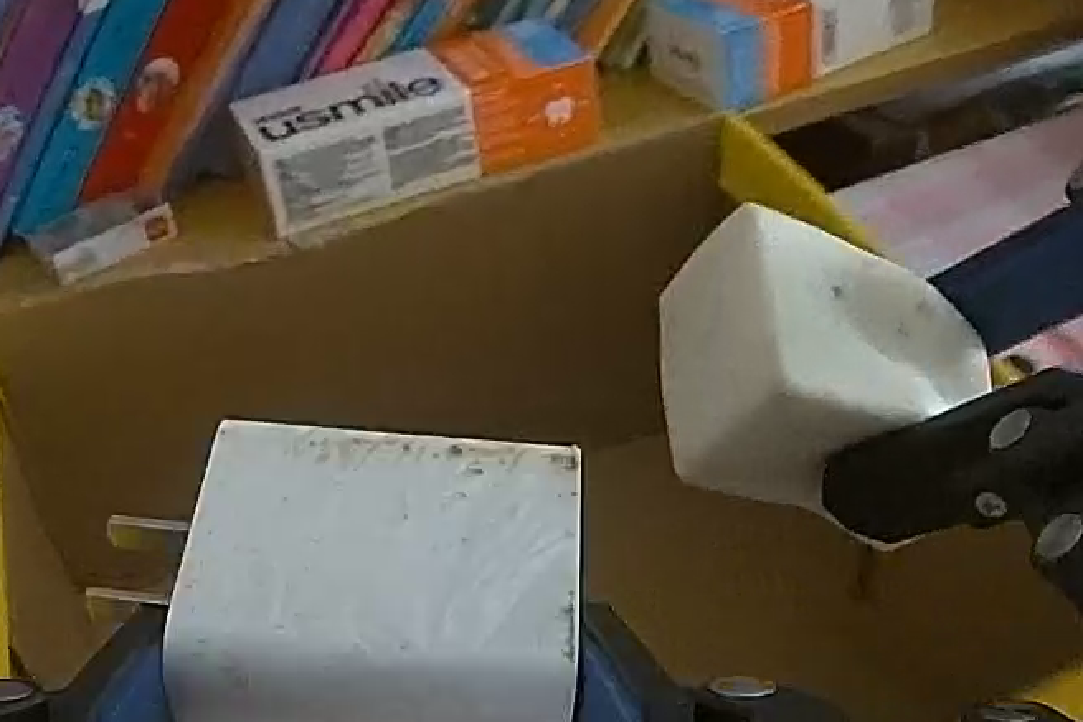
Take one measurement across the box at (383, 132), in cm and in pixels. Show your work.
Real span ≈ 14.8 cm
Endpoints: (255, 171), (595, 69)
Apparent span = sqrt((595 - 255)^2 + (171 - 69)^2) = 355 px
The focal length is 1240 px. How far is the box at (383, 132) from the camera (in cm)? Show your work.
Distance from the camera = focal length * real span / apparent span = 1240 * 14.8 / 355 = 51.7 cm
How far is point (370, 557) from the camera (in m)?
0.145
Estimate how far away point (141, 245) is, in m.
0.494
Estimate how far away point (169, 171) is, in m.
0.504
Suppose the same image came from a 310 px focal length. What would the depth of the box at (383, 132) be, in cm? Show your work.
Distance from the camera = focal length * real span / apparent span = 310 * 14.8 / 355 = 12.9 cm
